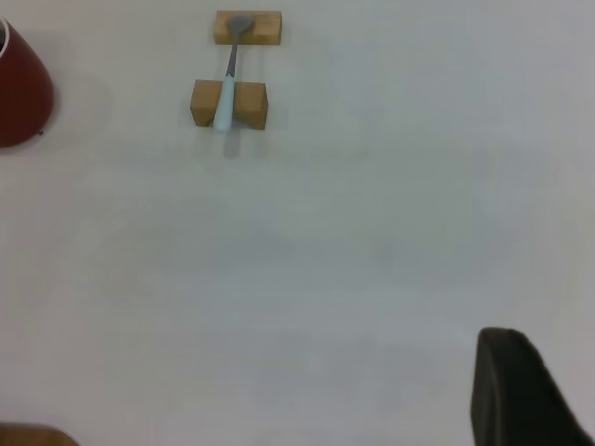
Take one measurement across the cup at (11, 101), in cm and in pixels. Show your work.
Physical size ≈ 10.4 cm
Edges: (11, 26), (11, 146)
Apparent size = 146 - 26 = 120 px
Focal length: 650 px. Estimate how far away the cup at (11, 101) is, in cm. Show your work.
Depth = focal length * physical size / apparent size = 650 * 10.4 / 120 = 56.3 cm
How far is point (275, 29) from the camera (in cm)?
61.4
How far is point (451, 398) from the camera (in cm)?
45.6
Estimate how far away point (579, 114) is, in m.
0.570
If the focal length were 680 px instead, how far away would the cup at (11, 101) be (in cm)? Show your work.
Depth = focal length * physical size / apparent size = 680 * 10.4 / 120 = 58.9 cm
